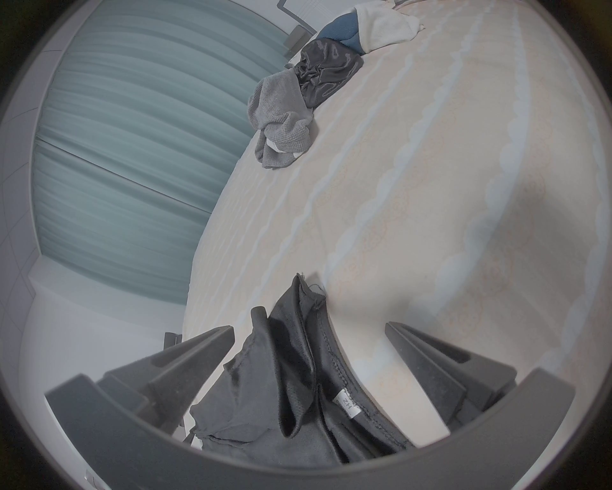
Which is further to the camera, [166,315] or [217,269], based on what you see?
[166,315]

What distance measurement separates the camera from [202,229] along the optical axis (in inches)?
58.64

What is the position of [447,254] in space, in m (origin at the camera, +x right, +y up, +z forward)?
(0.080, -0.005, 0.076)

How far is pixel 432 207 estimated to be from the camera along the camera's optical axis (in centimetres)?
8.9

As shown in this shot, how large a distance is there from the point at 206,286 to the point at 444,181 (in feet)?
2.005

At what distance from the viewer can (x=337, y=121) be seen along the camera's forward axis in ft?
0.672

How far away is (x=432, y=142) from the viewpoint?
0.095m

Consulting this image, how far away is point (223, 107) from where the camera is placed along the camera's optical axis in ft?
3.103

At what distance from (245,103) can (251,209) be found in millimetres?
1248

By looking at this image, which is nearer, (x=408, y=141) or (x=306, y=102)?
(x=408, y=141)

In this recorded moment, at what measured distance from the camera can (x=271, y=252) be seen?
0.222 metres

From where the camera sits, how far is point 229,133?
108.7 cm

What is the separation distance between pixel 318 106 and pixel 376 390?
433 mm

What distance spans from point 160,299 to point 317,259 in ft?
8.988

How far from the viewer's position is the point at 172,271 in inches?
64.41

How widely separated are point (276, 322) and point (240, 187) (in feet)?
1.767

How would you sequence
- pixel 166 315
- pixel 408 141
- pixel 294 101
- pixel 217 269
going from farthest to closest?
1. pixel 166 315
2. pixel 217 269
3. pixel 294 101
4. pixel 408 141

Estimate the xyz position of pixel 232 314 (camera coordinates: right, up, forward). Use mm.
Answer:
(-131, -122, 267)

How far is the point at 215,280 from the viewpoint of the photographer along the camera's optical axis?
0.415m

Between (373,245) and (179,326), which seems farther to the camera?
(179,326)

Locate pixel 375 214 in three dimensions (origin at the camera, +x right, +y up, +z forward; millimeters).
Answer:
(54, 24, 121)

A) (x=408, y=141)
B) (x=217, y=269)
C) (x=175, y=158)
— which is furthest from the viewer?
(x=175, y=158)

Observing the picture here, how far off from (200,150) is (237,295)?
1381 mm
